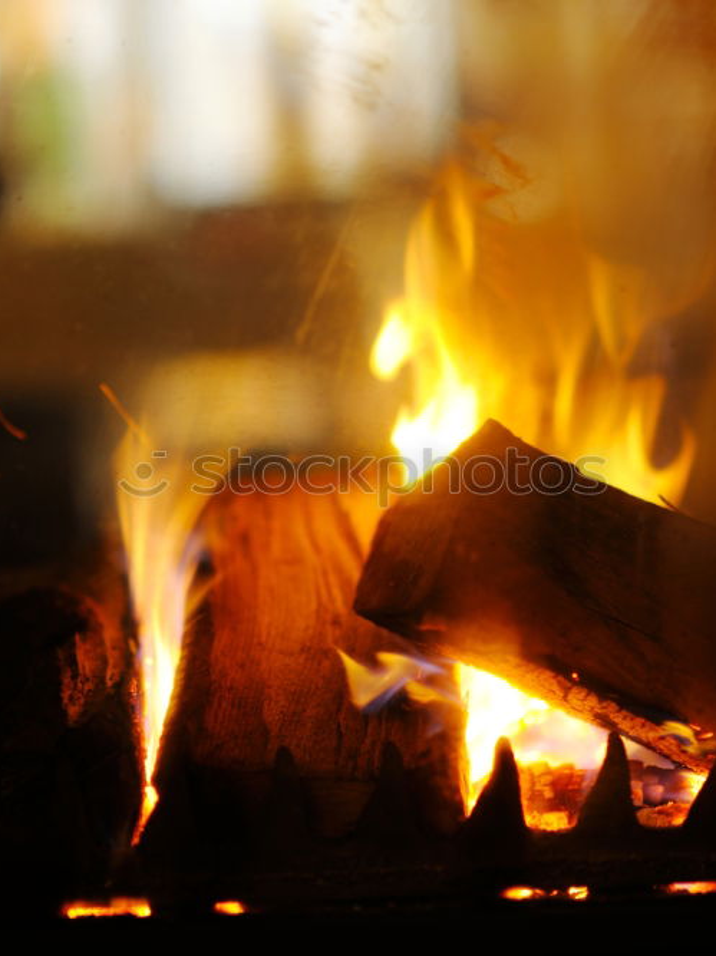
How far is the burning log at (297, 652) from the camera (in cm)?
139.1
